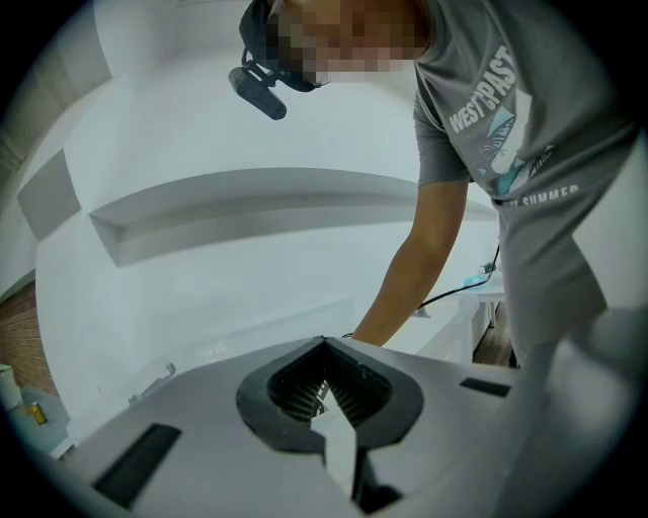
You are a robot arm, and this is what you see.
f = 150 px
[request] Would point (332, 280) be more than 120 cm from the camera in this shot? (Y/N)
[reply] N
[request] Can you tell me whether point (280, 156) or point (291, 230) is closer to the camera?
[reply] point (280, 156)
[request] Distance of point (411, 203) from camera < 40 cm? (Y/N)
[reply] N
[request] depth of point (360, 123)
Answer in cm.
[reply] roughly 48.7 cm
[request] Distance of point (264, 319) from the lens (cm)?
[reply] roughly 45.6 cm
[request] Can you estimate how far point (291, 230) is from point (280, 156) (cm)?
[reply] roughly 22.7 cm
